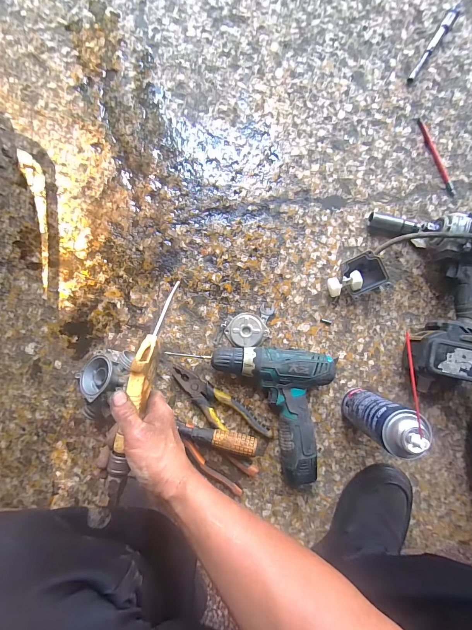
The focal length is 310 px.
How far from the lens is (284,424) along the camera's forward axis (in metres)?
0.465

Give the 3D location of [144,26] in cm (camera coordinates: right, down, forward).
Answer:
(-15.9, -49.9, 52.6)

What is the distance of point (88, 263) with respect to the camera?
1.702 ft

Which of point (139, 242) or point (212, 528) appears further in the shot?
point (139, 242)

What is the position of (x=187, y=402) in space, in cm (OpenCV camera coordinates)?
(-8.1, 14.6, 50.9)

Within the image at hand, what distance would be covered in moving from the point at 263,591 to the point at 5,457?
1.574 feet

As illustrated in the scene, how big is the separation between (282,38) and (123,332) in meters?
0.572

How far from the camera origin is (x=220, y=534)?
28.0 centimetres

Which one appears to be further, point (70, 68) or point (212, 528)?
point (70, 68)

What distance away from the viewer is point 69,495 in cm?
50.2

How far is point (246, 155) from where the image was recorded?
0.526 m

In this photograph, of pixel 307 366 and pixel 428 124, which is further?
pixel 428 124

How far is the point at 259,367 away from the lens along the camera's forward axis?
457mm

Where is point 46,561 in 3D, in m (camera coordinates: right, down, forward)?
(-0.107, 0.139, 0.171)

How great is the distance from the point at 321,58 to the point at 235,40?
15.1cm

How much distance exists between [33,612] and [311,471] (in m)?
0.376

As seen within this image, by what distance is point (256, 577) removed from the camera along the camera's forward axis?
0.256 m

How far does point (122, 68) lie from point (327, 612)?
0.759 metres

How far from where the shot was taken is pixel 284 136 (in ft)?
1.717

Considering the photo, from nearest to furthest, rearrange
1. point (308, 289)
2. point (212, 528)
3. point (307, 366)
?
point (212, 528)
point (307, 366)
point (308, 289)

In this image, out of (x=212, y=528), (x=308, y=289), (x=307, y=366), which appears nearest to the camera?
(x=212, y=528)

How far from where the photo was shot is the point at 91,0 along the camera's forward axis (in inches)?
20.77

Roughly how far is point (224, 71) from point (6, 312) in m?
0.559
